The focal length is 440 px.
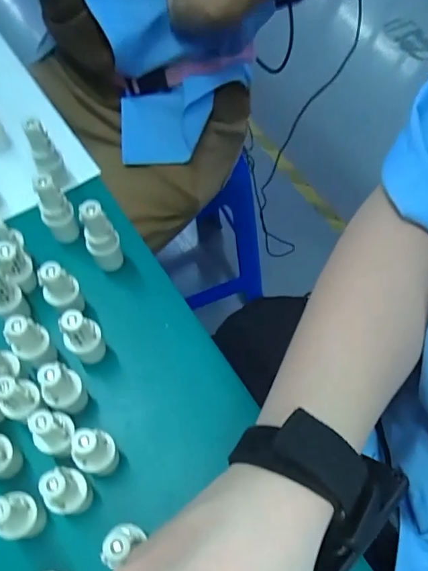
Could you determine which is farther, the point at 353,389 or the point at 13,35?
the point at 13,35

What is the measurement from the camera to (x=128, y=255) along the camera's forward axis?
0.349m

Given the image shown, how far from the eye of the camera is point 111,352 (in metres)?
0.309

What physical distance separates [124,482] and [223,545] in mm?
114

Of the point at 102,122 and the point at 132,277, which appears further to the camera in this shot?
the point at 102,122

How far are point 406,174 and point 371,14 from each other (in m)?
1.641

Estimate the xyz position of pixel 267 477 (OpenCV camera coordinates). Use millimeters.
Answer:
(23, 85, 177)

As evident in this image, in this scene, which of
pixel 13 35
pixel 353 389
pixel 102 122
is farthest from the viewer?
pixel 13 35

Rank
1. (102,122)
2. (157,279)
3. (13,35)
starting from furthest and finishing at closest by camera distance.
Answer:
(13,35) → (102,122) → (157,279)

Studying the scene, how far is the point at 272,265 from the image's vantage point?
110.5 cm

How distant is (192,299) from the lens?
3.358ft

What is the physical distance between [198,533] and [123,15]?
23.89 inches

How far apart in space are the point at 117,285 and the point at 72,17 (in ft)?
1.513

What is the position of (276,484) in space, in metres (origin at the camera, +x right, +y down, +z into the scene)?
(0.027, 0.087, 0.173)

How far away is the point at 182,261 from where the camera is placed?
1.229 metres

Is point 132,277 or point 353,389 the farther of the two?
point 132,277

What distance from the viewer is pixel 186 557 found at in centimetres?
15.8

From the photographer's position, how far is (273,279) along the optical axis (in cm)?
109.8

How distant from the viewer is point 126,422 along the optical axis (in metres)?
0.276

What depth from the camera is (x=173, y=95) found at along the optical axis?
2.216 ft

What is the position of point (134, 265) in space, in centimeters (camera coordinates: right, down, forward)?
(-6.0, -0.9, 34.7)

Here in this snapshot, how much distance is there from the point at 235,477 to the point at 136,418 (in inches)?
4.41

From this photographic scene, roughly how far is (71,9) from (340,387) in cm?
60.9
